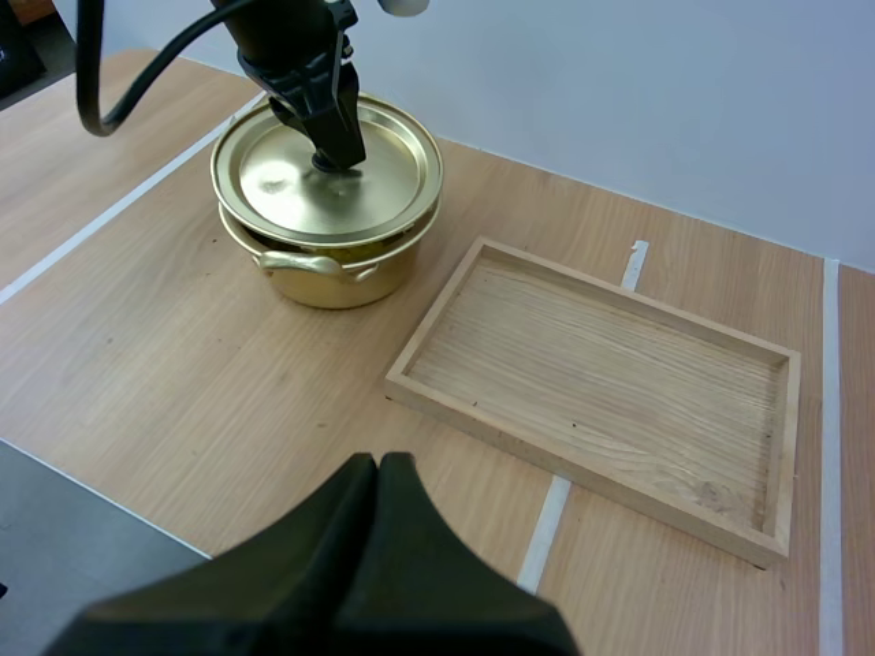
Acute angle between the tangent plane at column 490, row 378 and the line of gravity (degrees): 90
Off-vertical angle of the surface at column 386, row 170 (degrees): 80
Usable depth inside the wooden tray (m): 0.017
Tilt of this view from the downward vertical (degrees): 38
